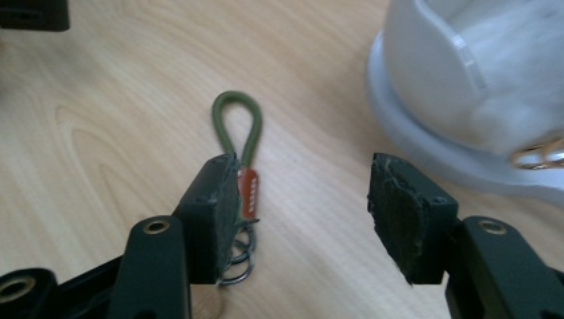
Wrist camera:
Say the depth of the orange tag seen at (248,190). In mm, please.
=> 175 millimetres
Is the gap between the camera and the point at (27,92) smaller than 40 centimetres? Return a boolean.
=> true
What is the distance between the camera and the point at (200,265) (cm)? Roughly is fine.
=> 7 centimetres
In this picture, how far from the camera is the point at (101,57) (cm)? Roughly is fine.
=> 24 centimetres
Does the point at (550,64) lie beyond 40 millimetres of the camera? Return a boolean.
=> true
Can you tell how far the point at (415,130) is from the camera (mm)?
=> 189 millimetres
